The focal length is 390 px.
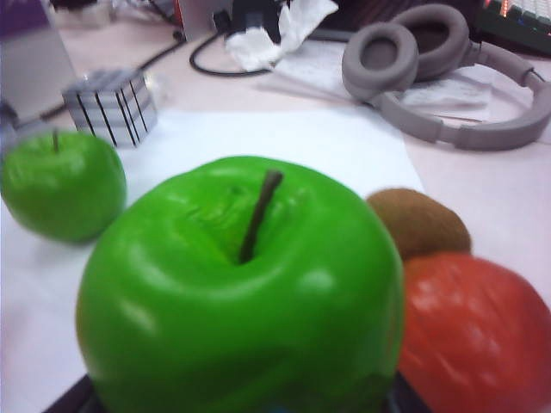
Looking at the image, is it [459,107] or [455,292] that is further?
[459,107]

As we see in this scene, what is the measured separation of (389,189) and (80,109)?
0.31 metres

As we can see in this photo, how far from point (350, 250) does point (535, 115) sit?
357 mm

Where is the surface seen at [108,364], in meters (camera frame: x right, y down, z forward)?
(-0.032, 0.029, 0.072)

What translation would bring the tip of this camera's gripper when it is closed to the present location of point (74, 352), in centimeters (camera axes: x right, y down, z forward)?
(-11.3, 4.7, 13.6)

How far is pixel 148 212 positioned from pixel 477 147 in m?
0.34

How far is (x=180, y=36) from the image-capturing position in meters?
0.65

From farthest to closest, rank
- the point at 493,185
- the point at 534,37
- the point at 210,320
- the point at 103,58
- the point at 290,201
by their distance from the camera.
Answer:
1. the point at 103,58
2. the point at 534,37
3. the point at 493,185
4. the point at 290,201
5. the point at 210,320

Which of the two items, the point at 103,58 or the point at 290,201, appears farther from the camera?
the point at 103,58

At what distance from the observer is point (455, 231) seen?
221 millimetres

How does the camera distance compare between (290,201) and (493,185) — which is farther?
(493,185)

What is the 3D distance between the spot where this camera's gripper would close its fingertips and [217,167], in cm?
5.0

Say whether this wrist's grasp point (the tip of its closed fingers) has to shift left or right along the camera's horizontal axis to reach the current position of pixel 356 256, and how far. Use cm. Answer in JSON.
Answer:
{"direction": "right", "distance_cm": 2.5}

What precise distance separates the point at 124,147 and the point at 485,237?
338 millimetres

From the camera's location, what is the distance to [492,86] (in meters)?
0.45

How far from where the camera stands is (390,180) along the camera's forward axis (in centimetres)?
32.8

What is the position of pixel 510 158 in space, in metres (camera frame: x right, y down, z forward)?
(0.198, -0.042, 0.341)

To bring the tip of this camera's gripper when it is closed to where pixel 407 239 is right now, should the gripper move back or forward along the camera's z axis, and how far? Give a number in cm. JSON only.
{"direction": "forward", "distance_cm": 12.1}

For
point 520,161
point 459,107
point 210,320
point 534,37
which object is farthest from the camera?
point 534,37

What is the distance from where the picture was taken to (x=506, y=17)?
0.50 metres

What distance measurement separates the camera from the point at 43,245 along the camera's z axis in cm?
30.0

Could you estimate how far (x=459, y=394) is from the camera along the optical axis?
5.77 inches

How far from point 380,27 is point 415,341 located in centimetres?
37.6

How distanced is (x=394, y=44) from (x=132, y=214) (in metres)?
0.41

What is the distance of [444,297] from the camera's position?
0.16 m

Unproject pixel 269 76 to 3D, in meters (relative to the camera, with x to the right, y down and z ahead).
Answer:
(-0.017, -0.171, 0.508)

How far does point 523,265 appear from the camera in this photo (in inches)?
9.89
